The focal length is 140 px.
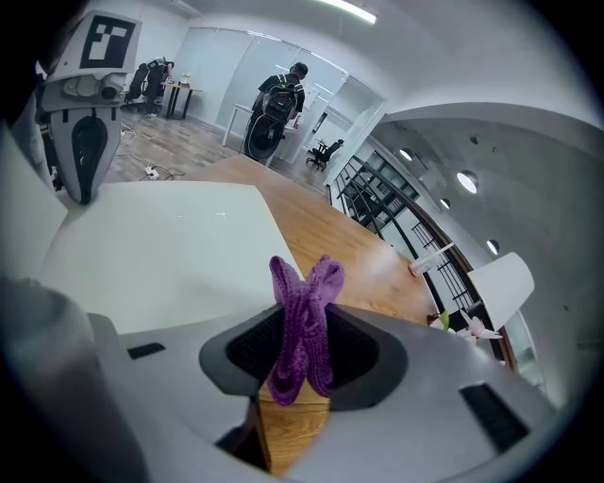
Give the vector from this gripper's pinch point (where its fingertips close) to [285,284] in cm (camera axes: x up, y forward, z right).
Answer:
(1.5, 0.1, -0.8)

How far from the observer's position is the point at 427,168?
3.980 meters

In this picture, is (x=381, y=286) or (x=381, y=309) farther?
(x=381, y=286)

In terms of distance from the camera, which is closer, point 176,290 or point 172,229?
point 176,290

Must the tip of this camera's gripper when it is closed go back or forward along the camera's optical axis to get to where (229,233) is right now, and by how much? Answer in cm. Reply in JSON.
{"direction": "forward", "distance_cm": 4.2}

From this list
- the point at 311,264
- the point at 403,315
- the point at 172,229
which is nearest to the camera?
the point at 172,229

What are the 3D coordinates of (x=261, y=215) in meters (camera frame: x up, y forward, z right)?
(0.029, 0.193, -0.060)

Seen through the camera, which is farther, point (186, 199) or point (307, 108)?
point (307, 108)

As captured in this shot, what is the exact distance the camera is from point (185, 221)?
0.127 metres

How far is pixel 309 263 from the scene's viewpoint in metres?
0.270

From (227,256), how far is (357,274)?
28.8 centimetres

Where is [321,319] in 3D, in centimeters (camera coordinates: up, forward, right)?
(-5.7, 8.9, 1.1)

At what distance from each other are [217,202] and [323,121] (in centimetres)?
479.8

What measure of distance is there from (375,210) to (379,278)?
1.307m

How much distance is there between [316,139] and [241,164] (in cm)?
448.2

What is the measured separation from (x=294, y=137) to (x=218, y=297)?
3.509 m

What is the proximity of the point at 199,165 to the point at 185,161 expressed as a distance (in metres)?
0.195

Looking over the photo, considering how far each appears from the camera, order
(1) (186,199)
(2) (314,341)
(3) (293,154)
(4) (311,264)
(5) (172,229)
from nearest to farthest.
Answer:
(2) (314,341), (5) (172,229), (1) (186,199), (4) (311,264), (3) (293,154)

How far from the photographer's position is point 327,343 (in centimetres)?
8.2

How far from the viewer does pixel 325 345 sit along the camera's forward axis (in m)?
0.081

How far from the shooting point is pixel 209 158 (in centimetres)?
164.8

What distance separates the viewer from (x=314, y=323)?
0.283 feet

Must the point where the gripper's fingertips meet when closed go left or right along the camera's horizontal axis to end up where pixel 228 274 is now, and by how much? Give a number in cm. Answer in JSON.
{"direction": "left", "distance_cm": 6.3}

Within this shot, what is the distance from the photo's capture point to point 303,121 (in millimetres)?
2582

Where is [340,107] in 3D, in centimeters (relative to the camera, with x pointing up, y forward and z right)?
(377.7, 326.3, 103.3)

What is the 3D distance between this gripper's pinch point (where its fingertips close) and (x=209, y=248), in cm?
9.8

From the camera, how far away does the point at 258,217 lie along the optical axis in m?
0.187
